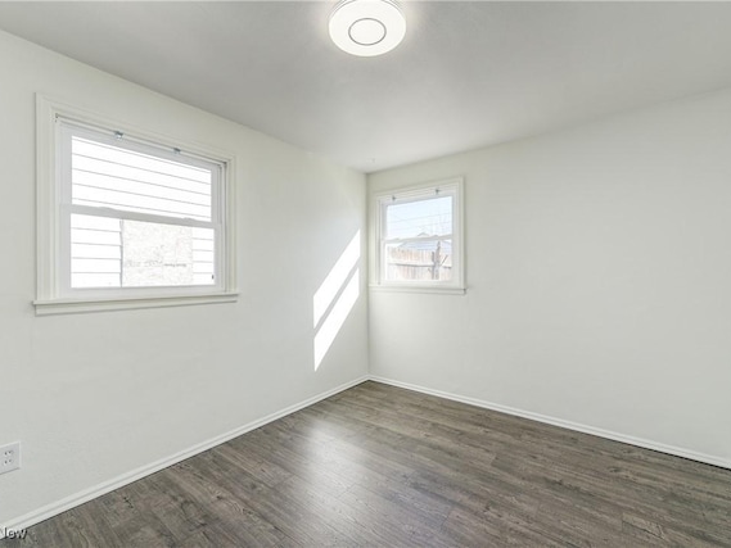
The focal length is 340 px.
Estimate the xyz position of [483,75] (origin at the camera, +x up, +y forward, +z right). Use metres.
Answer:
(1.19, 2.05, 0.71)

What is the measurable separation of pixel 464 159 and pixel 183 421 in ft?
10.6

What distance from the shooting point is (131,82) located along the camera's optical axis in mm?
2132

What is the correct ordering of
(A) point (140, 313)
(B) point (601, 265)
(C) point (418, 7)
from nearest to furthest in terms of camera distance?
1. (C) point (418, 7)
2. (A) point (140, 313)
3. (B) point (601, 265)

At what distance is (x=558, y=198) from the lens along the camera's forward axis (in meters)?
2.84

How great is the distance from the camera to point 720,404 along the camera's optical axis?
7.33 ft

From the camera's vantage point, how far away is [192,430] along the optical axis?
7.96 feet

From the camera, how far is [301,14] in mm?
1576

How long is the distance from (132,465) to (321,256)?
2.16 metres

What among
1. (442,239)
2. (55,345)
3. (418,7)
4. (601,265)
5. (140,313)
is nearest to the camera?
(418,7)

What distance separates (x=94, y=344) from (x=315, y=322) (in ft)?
5.84

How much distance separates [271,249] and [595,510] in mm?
2775

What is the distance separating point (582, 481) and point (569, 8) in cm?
255

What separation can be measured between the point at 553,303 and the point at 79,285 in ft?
11.0

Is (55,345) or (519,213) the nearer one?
(55,345)

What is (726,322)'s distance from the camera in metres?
2.21

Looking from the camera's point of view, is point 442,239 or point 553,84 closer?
point 553,84

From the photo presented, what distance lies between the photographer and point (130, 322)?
2.13 metres

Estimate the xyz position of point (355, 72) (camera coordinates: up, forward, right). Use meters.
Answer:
(1.19, 2.03, -0.06)

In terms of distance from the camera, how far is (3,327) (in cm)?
169

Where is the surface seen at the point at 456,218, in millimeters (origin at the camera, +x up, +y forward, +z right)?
(549, 3400, 906)

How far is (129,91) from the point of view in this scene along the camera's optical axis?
83.6 inches

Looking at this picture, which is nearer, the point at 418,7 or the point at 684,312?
the point at 418,7
